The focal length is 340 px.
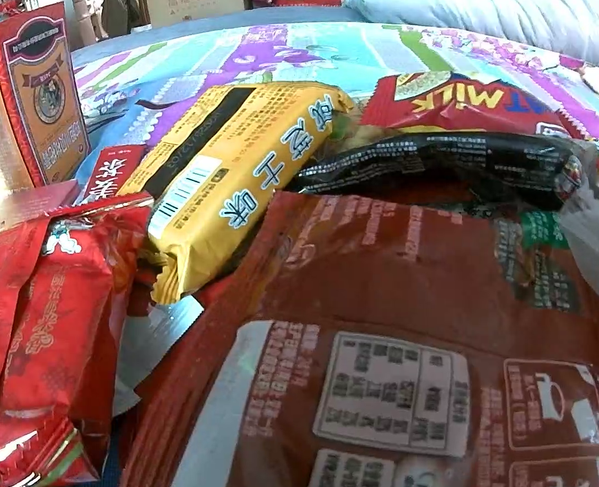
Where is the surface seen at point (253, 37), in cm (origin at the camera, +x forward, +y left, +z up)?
(48.8, 7.6, 34.8)

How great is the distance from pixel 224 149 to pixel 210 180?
0.014 metres

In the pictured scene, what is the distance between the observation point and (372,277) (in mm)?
72

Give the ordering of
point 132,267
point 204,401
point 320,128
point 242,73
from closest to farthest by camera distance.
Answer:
1. point 204,401
2. point 132,267
3. point 320,128
4. point 242,73

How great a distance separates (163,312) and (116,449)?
0.143 feet

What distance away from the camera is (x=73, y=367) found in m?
0.060

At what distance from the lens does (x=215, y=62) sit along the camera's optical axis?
0.386 metres

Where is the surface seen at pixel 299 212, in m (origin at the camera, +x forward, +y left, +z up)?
(0.091, 0.000, 0.008)

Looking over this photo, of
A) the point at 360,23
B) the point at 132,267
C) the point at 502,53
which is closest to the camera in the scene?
the point at 132,267

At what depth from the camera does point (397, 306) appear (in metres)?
0.067

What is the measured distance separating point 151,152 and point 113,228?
53 millimetres

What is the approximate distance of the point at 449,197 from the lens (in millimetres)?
103

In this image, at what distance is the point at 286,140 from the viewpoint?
110 mm

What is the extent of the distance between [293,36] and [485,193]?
1.632ft

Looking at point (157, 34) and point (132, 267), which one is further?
point (157, 34)

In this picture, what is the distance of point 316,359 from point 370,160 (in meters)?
0.067

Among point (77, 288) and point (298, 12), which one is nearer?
point (77, 288)

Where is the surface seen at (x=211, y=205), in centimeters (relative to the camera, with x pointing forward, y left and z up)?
(10.1, 2.7, 1.2)

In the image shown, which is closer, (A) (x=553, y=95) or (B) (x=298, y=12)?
(A) (x=553, y=95)

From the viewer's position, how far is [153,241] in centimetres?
10.1

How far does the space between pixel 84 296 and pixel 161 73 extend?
0.408 meters

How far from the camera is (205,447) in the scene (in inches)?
1.99

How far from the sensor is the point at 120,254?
0.088 meters
